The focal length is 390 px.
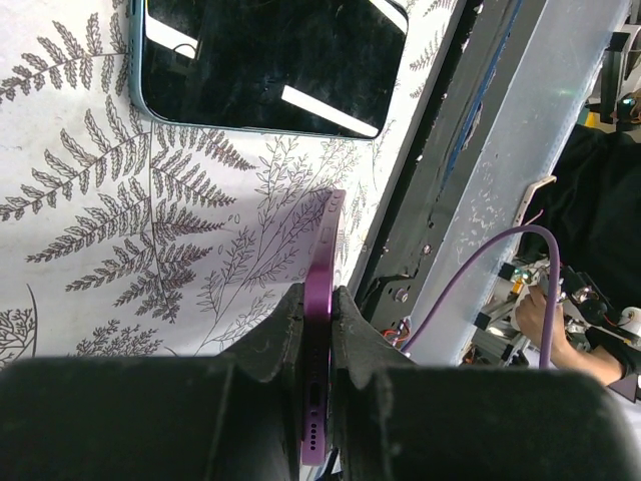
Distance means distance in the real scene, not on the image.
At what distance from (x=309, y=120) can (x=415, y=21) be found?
0.352 ft

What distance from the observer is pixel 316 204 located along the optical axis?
0.763 feet

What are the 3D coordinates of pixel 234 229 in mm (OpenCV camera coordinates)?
(-43, -7, 192)

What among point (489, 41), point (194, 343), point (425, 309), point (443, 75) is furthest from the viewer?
point (425, 309)

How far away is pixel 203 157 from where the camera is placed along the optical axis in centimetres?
16.2

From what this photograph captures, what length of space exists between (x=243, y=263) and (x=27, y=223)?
99 mm

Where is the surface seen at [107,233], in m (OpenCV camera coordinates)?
(-0.080, -0.004, 0.144)

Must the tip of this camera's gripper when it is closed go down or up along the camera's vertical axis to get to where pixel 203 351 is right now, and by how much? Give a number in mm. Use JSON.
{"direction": "down", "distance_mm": 39}

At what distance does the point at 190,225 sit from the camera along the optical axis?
17.1cm

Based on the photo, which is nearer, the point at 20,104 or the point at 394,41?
the point at 20,104

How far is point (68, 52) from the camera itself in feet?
0.37

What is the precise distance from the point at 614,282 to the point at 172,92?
1.13 metres

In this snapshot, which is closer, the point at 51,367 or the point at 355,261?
the point at 51,367

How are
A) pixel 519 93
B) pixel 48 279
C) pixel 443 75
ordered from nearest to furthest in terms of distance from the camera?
pixel 48 279 → pixel 443 75 → pixel 519 93

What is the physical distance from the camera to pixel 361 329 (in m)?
0.10

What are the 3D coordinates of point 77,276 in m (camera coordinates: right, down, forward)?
(-0.089, 0.012, 0.142)

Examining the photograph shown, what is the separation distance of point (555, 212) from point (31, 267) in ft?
3.63

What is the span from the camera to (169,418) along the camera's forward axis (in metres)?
0.03

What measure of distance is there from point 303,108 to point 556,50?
1.397 ft

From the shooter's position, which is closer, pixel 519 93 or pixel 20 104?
pixel 20 104

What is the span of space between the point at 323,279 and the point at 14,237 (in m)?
0.10

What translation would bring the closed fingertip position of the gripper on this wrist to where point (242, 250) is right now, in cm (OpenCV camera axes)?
(-3.9, -1.6, 5.2)

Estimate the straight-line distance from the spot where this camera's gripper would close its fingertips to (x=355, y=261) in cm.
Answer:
15.1

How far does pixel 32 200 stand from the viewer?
0.399 feet

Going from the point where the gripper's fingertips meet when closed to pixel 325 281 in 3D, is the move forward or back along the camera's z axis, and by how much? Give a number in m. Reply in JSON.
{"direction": "back", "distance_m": 0.039}

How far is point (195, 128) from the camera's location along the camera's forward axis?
0.505ft

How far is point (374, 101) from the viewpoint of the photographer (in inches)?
8.53
